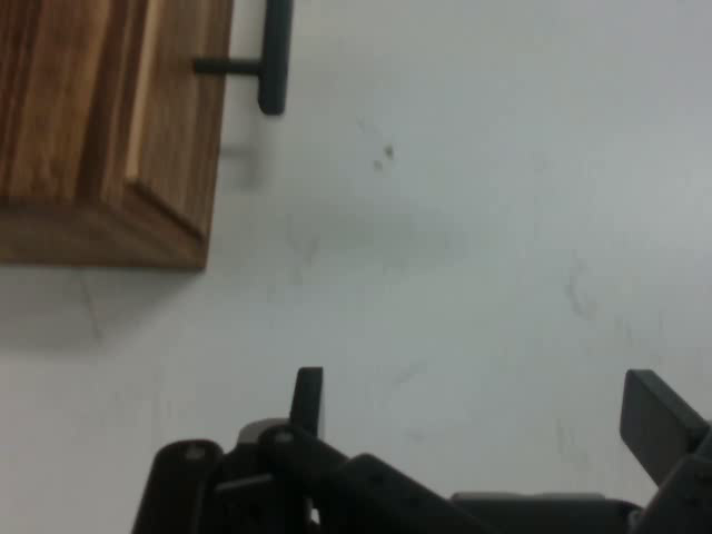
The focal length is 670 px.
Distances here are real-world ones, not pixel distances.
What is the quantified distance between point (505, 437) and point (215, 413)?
0.17 metres

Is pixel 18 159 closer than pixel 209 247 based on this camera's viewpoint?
Yes

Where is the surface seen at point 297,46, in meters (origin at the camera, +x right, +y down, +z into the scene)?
(-0.041, -0.151, 0.464)

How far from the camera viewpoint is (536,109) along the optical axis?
1.413ft

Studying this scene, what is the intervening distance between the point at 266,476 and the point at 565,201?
334 millimetres

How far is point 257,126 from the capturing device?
1.488 feet

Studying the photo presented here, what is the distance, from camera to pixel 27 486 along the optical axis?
1.379 ft

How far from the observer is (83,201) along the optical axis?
316mm

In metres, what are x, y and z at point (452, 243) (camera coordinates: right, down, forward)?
(0.059, -0.014, 0.418)

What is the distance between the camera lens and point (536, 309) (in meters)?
0.40

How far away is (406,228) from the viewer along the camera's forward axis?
0.42 meters

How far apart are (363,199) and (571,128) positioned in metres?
0.14

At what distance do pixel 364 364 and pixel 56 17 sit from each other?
0.25m

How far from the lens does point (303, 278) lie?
1.398ft

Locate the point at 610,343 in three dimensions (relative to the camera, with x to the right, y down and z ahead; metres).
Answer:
(0.147, 0.045, 0.394)

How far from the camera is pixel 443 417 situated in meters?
0.40

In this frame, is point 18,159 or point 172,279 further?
point 172,279

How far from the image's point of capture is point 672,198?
0.41 meters

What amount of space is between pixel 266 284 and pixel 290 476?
0.31m

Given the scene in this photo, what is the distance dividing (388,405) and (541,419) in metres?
0.09
